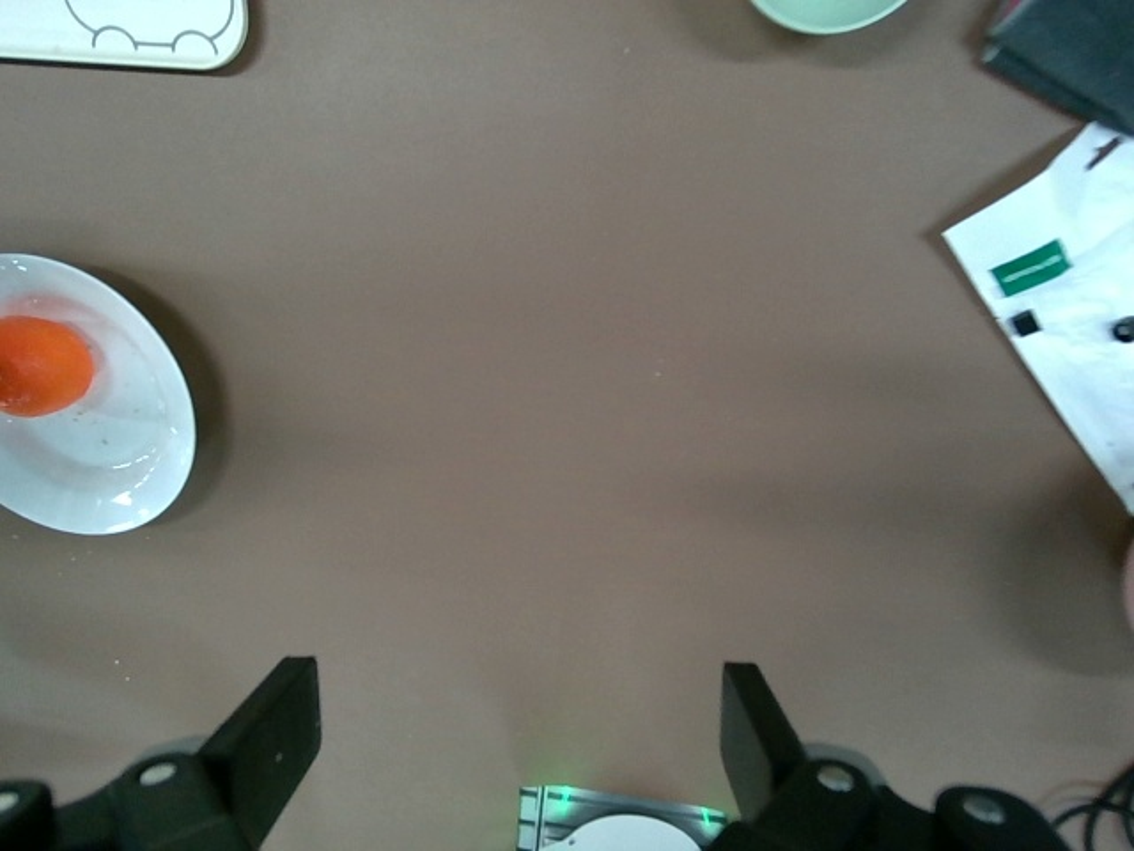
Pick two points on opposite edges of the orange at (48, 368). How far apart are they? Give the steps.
True size: about 6.9 cm
Endpoints: (48, 320), (48, 413)
Size in the image = 413 - 320 = 93 px
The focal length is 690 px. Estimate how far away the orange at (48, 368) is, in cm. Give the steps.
Distance from the camera = focal length * true size / size in the image = 690 * 6.9 / 93 = 51.2 cm
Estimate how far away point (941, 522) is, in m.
0.52
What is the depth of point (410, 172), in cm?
47.1
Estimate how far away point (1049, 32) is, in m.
0.39
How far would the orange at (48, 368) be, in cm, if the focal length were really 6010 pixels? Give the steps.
Distance from the camera = focal length * true size / size in the image = 6010 * 6.9 / 93 = 445.9 cm
